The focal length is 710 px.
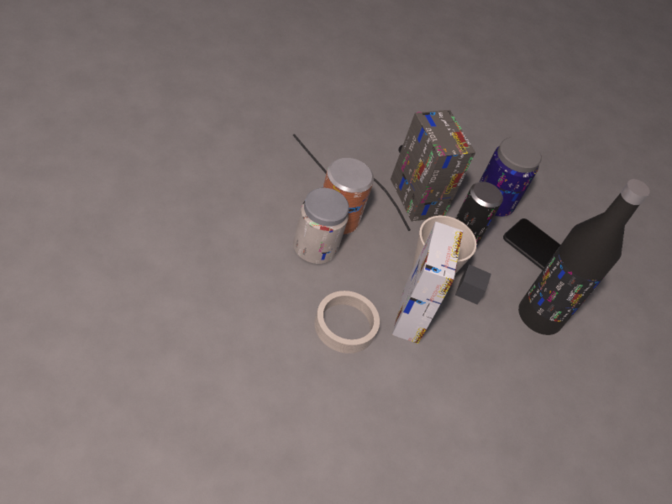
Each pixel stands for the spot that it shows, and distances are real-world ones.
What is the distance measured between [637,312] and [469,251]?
327 mm

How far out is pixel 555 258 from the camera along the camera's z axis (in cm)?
103.4

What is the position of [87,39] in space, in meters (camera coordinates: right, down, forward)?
(-0.467, -0.399, 1.339)

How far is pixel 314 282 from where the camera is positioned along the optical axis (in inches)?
43.09

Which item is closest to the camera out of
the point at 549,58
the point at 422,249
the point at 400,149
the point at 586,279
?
the point at 586,279

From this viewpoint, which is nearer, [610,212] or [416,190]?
[610,212]

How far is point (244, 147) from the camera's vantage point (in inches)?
49.01

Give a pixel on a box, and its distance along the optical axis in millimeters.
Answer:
(431, 164), 1120 millimeters

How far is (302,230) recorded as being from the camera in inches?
42.15

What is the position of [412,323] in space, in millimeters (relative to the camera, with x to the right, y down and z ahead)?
(111, 104, 1029)

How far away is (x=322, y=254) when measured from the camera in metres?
1.094

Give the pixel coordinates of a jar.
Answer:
(512, 171)

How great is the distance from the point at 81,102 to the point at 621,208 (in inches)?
35.15

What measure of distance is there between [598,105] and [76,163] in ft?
3.524

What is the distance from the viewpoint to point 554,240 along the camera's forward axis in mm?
1242

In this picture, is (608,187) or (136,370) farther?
(608,187)

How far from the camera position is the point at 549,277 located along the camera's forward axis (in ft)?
3.438

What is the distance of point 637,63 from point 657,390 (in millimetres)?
900

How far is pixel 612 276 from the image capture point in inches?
48.33
